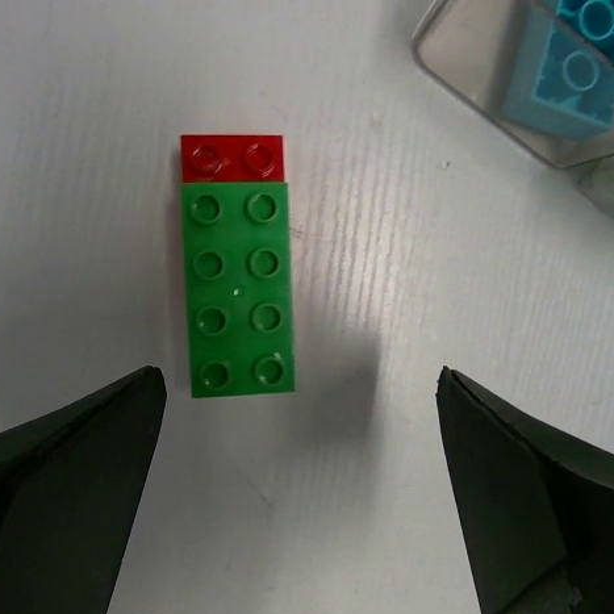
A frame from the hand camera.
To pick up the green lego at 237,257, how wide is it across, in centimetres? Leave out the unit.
3.0
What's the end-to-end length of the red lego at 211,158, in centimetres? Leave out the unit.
3.1
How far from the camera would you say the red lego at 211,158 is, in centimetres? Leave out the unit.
15.5
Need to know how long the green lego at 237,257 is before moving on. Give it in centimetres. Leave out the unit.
6.2
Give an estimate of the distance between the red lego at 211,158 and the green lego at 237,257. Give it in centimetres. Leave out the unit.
3.2
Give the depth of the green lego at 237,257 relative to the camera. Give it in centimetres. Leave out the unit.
15.2
